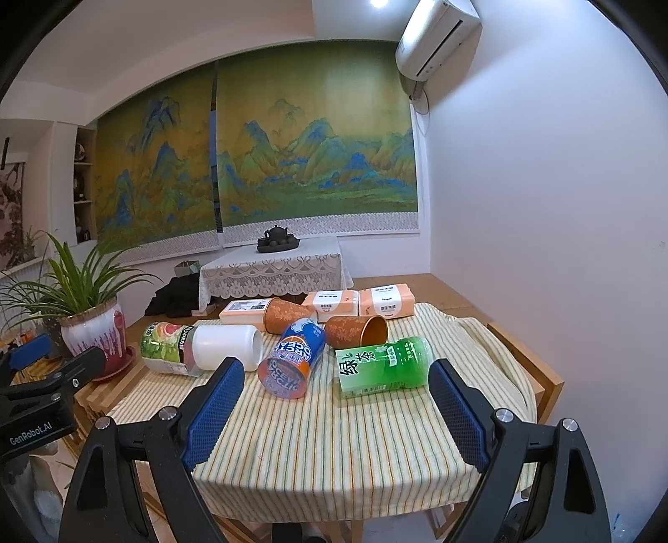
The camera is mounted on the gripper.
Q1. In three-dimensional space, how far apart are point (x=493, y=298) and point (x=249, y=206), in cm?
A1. 166.9

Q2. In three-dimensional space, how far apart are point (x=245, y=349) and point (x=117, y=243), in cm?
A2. 239.2

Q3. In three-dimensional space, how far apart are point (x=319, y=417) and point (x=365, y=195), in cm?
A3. 170.5

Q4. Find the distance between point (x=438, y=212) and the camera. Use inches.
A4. 64.7

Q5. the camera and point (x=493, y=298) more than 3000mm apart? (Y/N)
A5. N.

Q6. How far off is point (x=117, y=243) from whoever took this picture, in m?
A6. 1.728

